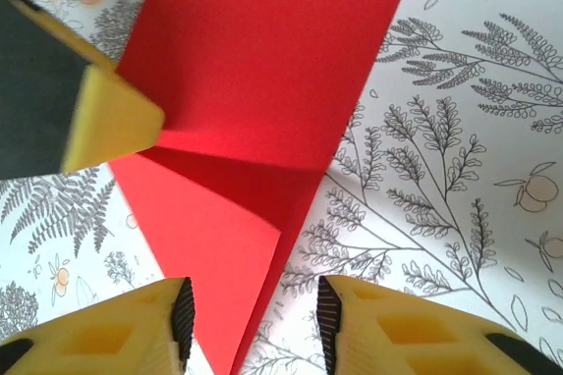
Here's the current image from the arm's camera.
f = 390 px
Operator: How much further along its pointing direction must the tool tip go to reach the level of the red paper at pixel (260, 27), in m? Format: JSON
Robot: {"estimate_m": 0.098}
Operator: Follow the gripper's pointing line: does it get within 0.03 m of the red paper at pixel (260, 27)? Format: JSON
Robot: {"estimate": false}
